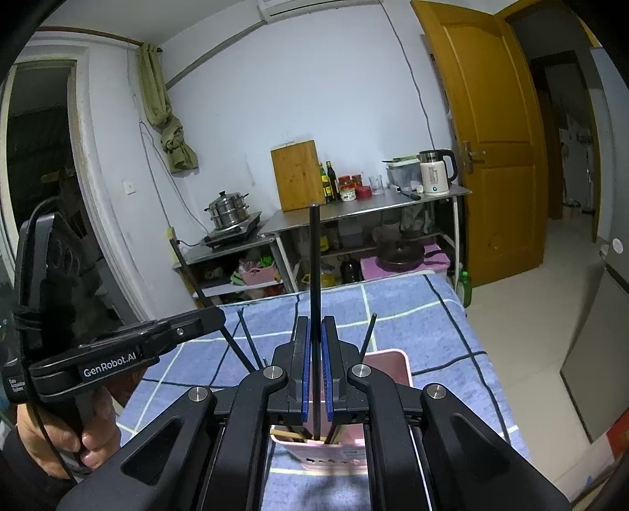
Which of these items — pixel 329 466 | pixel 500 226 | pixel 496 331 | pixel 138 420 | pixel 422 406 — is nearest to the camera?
pixel 422 406

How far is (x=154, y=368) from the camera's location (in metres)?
0.495

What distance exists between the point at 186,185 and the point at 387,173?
58.66 inches

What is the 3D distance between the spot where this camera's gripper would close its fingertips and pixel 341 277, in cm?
164.2

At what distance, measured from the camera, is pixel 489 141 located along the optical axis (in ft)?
3.258

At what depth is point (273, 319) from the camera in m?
0.586

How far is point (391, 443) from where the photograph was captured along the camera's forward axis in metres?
0.047

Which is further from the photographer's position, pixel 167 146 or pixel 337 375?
pixel 167 146

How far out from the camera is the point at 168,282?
133.6 cm

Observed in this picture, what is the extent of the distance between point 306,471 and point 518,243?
1.837 metres

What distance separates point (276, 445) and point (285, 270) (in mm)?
1134

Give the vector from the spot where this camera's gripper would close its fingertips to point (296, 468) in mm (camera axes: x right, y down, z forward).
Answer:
(-23, 245, 116)

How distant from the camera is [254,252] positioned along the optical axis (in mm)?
1403

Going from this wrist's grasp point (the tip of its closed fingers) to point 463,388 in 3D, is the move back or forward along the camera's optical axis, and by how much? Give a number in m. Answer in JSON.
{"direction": "forward", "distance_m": 0.147}

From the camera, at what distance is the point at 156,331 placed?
117mm

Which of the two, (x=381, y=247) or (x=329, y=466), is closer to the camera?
(x=329, y=466)

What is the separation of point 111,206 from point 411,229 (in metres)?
1.833

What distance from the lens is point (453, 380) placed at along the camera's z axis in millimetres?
296

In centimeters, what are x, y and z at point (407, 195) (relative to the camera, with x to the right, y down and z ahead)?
(53.3, -39.0, 125.2)

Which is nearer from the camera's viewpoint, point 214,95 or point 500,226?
point 500,226

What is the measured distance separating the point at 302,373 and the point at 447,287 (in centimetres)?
53.9

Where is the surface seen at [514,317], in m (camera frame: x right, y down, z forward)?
(1.213, 0.320, 1.053)

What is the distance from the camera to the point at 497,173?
3.509ft

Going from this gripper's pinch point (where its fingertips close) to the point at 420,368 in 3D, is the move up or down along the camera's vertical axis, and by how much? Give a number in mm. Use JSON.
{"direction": "down", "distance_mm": 135}

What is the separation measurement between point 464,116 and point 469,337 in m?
1.276

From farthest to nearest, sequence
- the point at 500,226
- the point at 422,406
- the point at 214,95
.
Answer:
the point at 214,95
the point at 500,226
the point at 422,406

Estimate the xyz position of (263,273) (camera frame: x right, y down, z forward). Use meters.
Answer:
(-0.279, 0.051, 1.383)
